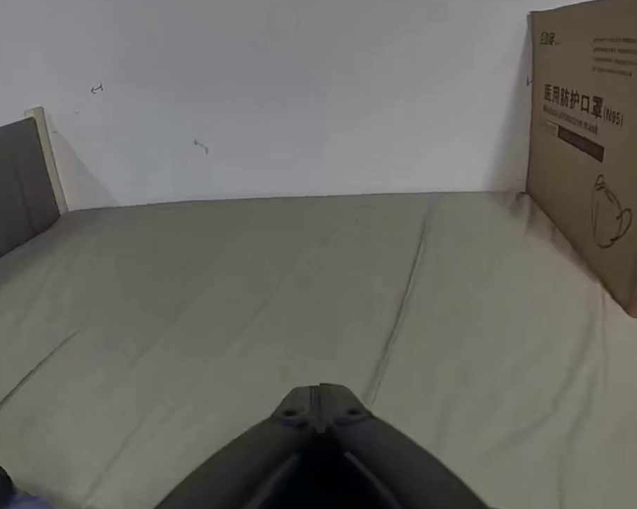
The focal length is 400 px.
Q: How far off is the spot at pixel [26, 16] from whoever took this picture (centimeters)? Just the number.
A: 93.5
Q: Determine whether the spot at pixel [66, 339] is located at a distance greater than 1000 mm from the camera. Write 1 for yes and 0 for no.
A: 0
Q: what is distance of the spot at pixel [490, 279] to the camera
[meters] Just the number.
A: 0.643
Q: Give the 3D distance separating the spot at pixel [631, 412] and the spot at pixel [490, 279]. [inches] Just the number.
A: 13.1
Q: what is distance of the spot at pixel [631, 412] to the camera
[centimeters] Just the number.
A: 35.4
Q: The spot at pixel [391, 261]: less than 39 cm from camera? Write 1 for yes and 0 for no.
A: 0
